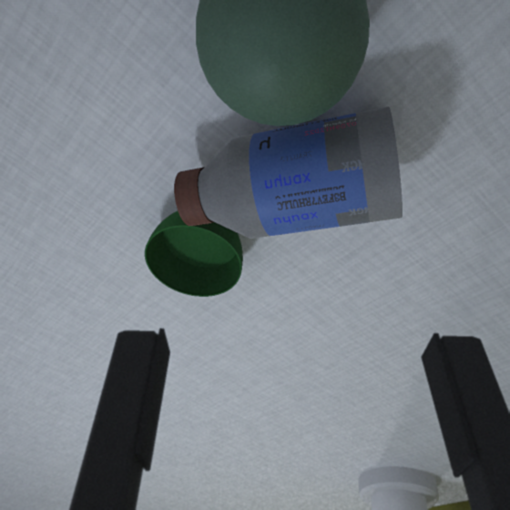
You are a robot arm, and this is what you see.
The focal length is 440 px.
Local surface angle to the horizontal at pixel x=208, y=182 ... 59°
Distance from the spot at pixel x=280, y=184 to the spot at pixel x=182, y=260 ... 129 mm
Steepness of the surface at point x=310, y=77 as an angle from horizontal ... 23°
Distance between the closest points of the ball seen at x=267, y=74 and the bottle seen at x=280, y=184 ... 10 mm
